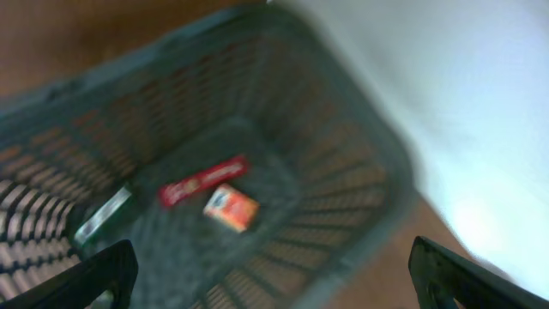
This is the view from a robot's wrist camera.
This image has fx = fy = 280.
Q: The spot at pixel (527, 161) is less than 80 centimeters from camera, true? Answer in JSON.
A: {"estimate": true}
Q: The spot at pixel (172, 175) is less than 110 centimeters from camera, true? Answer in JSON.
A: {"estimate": true}
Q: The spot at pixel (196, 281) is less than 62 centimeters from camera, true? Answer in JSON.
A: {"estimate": true}
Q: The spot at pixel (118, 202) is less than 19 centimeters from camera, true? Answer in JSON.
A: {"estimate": false}
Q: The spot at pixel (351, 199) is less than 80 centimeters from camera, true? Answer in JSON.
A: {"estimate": true}
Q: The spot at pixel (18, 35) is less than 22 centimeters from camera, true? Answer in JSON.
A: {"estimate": false}
